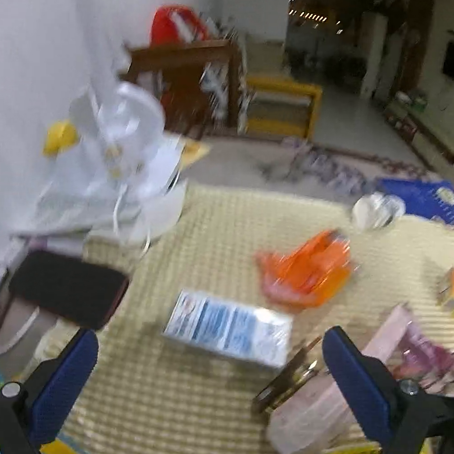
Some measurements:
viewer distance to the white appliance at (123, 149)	32.1 centimetres.
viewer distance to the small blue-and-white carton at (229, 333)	24.0 centimetres.
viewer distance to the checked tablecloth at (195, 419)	21.9 centimetres.
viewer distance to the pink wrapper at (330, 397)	17.9 centimetres.
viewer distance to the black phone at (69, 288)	29.7 centimetres.
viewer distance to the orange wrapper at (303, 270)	29.0 centimetres.
